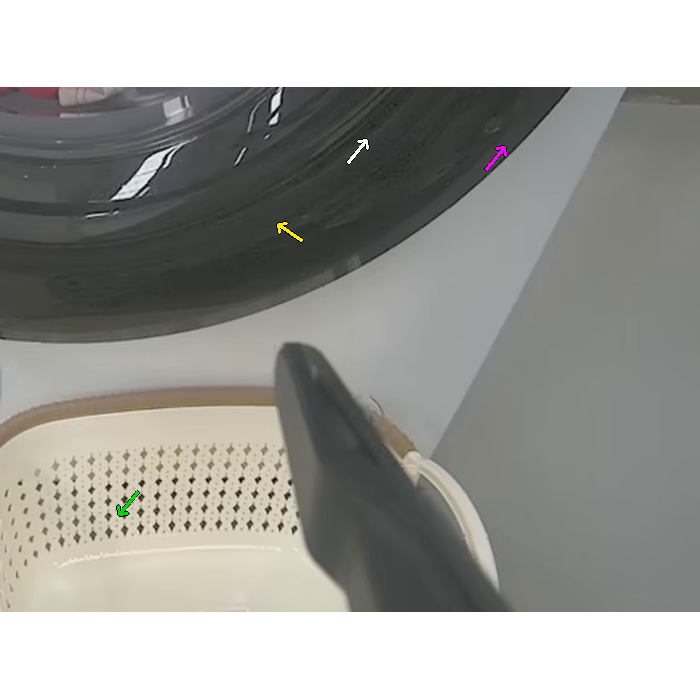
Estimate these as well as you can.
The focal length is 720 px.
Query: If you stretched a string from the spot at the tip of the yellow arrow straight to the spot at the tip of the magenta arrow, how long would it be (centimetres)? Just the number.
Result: 10.3
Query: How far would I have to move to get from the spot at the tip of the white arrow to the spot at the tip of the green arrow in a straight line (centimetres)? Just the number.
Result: 32.3
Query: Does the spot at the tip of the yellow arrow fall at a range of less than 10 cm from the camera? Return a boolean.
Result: false
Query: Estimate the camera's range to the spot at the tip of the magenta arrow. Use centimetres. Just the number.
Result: 33.6
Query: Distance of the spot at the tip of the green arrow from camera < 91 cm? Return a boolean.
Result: true
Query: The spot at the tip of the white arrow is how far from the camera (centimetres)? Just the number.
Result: 32.4
